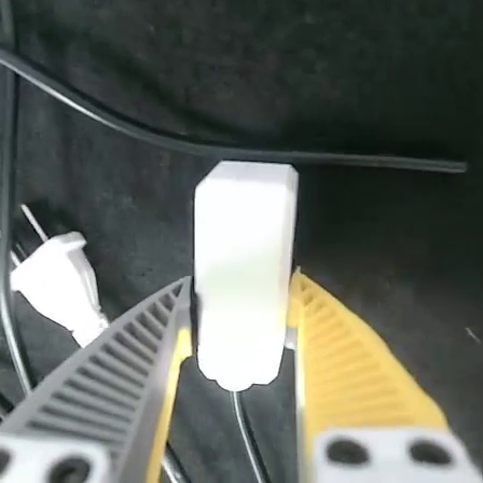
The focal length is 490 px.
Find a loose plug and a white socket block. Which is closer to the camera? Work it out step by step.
Loose plug: at (57, 278), depth ~ 14.4 cm
White socket block: at (243, 236), depth ~ 10.9 cm
Compare the depths: 10.9 < 14.4
Closer to the camera: white socket block
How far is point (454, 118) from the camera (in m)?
0.12
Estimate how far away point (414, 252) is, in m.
0.13
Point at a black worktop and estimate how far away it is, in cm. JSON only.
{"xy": [456, 63], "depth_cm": 11.5}
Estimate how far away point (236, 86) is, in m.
0.13
